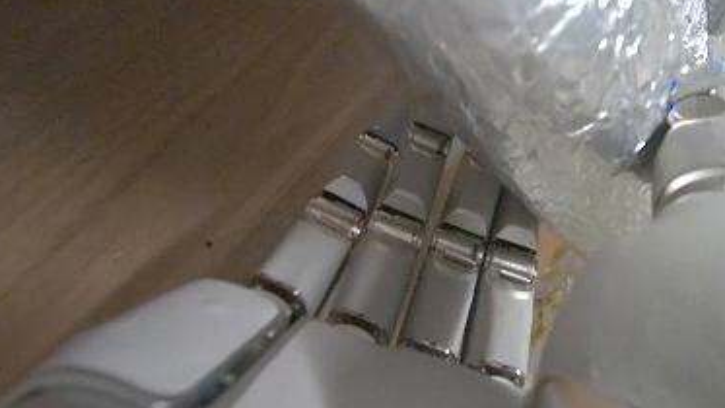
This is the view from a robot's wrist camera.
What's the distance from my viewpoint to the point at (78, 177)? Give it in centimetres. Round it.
17 centimetres
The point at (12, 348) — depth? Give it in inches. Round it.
7 inches
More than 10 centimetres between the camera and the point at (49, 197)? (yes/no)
yes
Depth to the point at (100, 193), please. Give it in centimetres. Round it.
18 centimetres
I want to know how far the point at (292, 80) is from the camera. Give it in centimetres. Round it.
22 centimetres
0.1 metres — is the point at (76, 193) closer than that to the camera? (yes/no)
no
